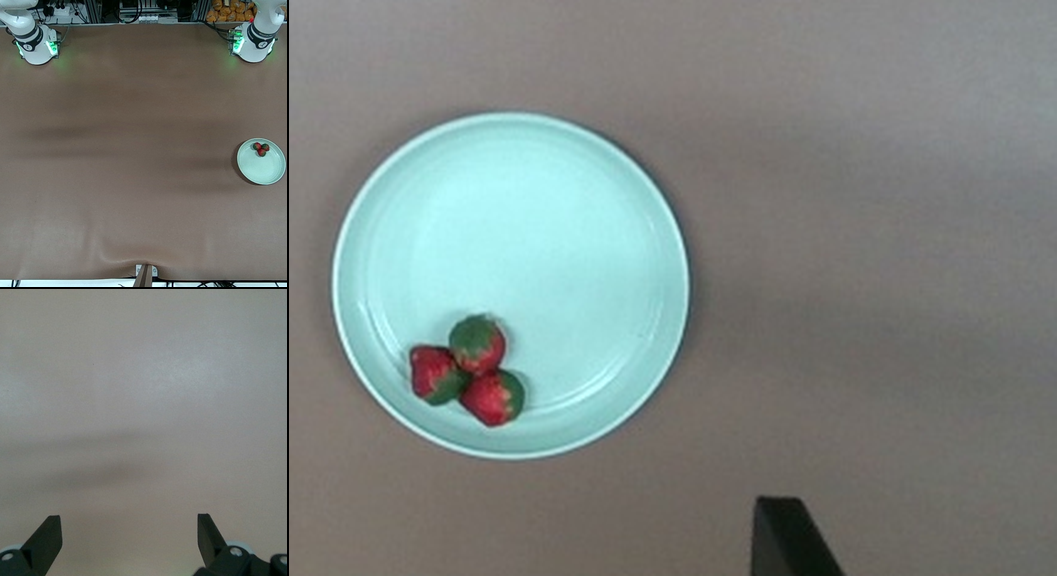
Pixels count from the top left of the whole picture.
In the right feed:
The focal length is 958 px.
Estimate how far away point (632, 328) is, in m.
0.551
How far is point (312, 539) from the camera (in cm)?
58.5
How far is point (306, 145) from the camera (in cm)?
54.5
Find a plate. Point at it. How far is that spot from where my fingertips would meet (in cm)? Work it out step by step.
Where the fingertips would meet: at (473, 550), depth ~ 16.4 cm
Plate: at (550, 218), depth ~ 54.7 cm
Ahead = object depth - fingertip depth = 54.7 - 16.4 = 38.3 cm
Right of the fingertips ~ 2.1 cm
Down from the fingertips ~ -4.7 cm
Distance = sqrt(ahead**2 + right**2 + down**2) = sqrt(38.3**2 + 2.1**2 + (-4.7)**2) = 38.6 cm
